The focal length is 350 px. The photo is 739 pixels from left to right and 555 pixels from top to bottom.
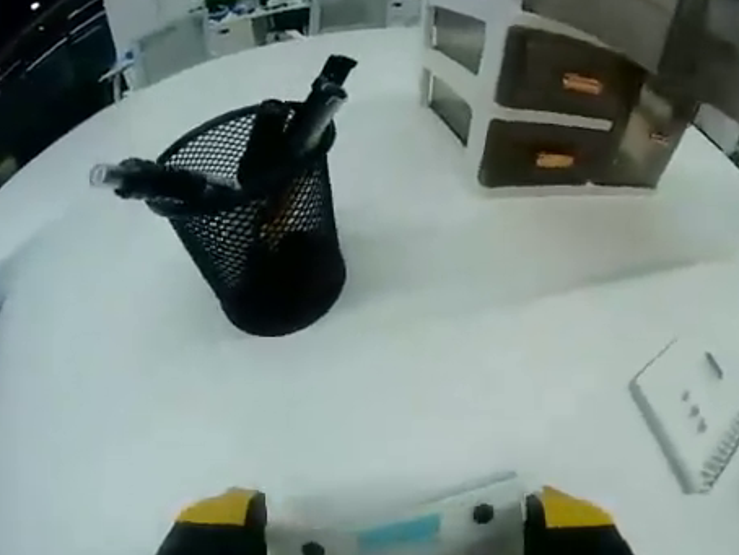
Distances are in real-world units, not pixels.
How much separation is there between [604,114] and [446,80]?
0.132m

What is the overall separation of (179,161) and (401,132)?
225 mm

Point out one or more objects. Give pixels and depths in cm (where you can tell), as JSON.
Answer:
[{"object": "white bench", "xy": [520, 360], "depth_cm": 16.7}, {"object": "drawer organiser", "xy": [568, 117], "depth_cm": 19.7}, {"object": "flat white case", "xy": [397, 536], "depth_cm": 11.0}, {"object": "black mesh pen holder", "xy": [264, 228]}]

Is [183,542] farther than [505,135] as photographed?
No

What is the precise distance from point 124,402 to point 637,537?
306mm

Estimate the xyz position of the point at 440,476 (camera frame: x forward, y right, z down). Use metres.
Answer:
(0.134, 0.031, 0.089)

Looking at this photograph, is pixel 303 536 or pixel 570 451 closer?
pixel 303 536

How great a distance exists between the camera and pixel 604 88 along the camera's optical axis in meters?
0.176

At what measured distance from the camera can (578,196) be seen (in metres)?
0.256

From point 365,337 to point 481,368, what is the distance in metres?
0.063

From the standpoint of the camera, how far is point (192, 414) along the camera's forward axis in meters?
0.158

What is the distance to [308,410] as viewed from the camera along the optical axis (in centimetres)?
15.8

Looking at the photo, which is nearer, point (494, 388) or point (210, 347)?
point (494, 388)

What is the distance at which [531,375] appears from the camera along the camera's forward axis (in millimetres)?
161

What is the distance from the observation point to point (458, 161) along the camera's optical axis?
0.283 m

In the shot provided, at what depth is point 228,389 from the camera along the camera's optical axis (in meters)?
0.167

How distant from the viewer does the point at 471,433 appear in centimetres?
14.5

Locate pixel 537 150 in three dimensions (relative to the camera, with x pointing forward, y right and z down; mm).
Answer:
(219, 120, -98)
